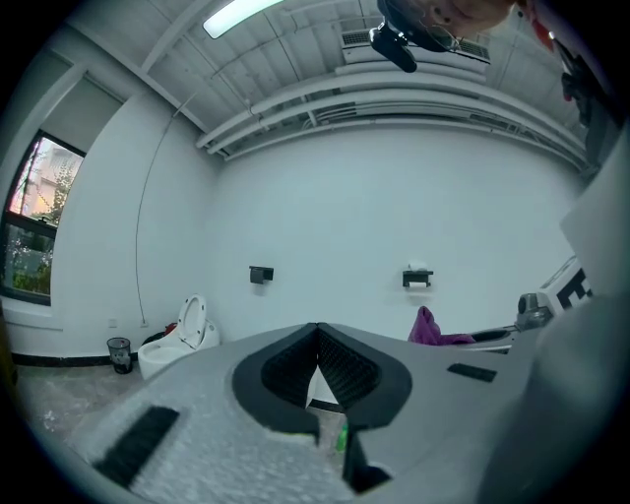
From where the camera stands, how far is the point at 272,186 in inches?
54.95

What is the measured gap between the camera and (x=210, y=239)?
1535 millimetres

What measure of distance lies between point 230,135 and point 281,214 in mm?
1286

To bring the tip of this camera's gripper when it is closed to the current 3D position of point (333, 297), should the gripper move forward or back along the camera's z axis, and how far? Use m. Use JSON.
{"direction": "forward", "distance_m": 0.891}

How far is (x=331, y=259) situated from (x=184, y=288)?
1669 millimetres

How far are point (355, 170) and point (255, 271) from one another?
1.180 metres

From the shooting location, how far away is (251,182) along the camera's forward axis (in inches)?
59.52

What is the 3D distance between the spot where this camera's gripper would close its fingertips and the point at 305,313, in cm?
101.5

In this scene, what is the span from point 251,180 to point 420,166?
1692 millimetres

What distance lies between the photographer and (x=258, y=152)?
63.94 inches

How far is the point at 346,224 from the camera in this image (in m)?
1.081

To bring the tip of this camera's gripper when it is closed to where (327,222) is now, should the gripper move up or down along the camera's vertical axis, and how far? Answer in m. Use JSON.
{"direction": "up", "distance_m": 0.267}

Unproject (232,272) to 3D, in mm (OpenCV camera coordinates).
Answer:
(-793, 210, 1323)

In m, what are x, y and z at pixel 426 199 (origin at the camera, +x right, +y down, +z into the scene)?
(0.846, -0.388, 0.934)

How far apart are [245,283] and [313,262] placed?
66.8cm

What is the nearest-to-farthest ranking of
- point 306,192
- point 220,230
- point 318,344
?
1. point 318,344
2. point 306,192
3. point 220,230

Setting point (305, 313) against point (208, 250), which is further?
point (208, 250)

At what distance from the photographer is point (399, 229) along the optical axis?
3.149 ft

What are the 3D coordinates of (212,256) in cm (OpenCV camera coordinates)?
(-114.7, 6.6, 146.6)

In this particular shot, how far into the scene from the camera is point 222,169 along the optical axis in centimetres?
179.2

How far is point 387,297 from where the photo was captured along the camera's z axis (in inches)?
35.24

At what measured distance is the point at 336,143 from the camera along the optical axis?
1.286 m

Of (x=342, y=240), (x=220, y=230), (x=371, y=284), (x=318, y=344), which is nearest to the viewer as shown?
(x=318, y=344)

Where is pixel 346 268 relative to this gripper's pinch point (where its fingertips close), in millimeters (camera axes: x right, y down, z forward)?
(210, 71, 908)

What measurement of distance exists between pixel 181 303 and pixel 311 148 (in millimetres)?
2225

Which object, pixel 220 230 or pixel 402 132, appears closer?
pixel 402 132
